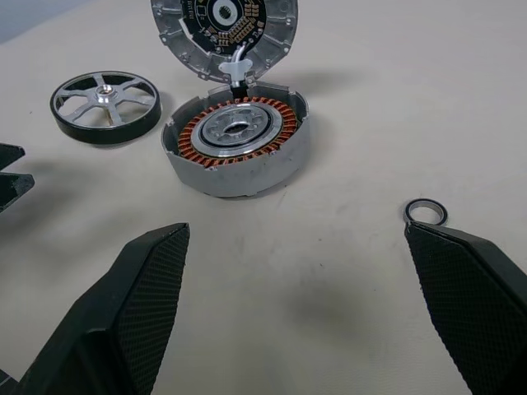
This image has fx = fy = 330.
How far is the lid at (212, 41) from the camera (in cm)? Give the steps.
Physical size ≈ 8.7 cm
Edges: (162, 41), (291, 41)
Size in pixels = 291 - 162 = 129 px
Distance from the camera = focal length * physical size / size in pixels = 330 * 8.7 / 129 = 22.3 cm
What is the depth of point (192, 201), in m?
0.204
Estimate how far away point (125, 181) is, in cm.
22.9
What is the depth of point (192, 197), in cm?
20.6
